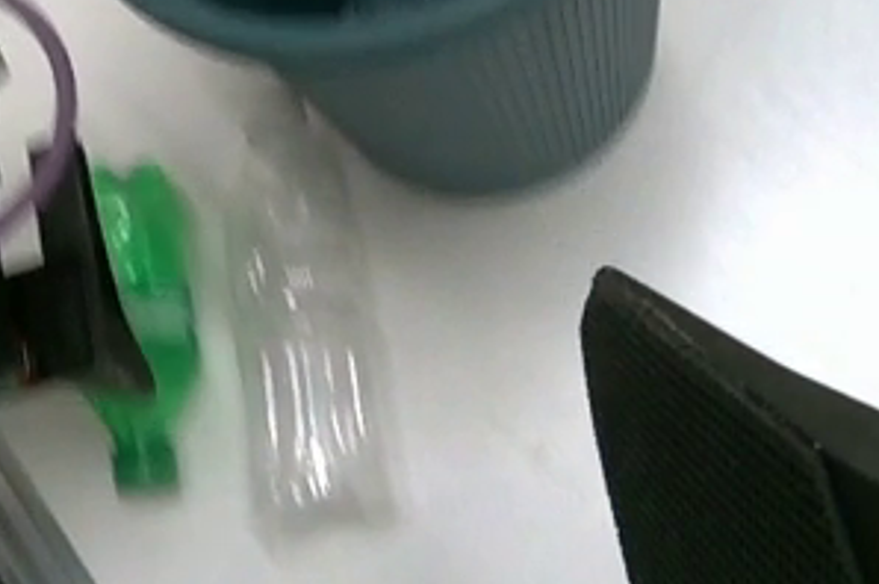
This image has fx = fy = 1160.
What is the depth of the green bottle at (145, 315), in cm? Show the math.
True span ≈ 15.7 cm
Endpoints: (143, 491), (147, 166)
Apparent span = √((147 - 143)² + (491 - 166)²) = 325 px
Depth = focal length × true span / apparent span = 1160 × 15.7 / 325 = 56.0 cm
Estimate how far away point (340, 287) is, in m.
0.572
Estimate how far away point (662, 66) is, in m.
0.557
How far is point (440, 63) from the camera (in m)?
0.380
